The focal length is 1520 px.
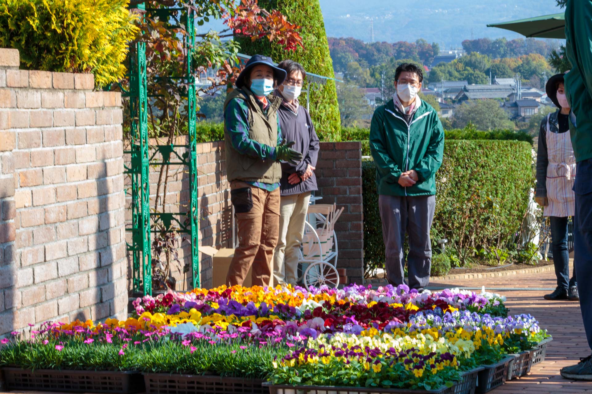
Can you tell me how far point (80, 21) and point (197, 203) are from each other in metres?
4.66

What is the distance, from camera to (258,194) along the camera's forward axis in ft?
41.1

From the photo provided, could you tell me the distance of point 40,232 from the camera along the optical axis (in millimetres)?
9039

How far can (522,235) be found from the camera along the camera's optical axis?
75.9ft

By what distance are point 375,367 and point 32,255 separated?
263cm

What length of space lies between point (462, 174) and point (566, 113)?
5767 millimetres

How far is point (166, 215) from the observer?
44.6ft

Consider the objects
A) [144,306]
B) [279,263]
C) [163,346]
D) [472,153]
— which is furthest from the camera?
[472,153]

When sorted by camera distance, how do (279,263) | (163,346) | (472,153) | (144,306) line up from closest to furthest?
(163,346)
(144,306)
(279,263)
(472,153)

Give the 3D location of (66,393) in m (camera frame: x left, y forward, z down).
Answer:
(1.24, 8.18, 1.06)

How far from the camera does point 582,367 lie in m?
8.48

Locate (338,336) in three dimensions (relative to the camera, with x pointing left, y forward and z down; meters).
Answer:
(-0.23, 8.21, 0.75)

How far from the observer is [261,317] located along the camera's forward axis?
991 cm

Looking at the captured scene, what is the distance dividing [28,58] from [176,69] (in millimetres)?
5814

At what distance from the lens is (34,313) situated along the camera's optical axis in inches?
352

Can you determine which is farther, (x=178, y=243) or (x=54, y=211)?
(x=178, y=243)

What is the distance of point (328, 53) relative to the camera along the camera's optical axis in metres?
20.7

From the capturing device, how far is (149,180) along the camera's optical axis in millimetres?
13523

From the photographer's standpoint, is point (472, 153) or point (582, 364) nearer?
point (582, 364)

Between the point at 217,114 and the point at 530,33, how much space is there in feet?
168

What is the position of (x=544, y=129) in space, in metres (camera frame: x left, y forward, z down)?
(-2.42, 14.76, -0.66)

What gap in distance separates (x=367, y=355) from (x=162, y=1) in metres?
7.07

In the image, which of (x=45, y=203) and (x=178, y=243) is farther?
(x=178, y=243)
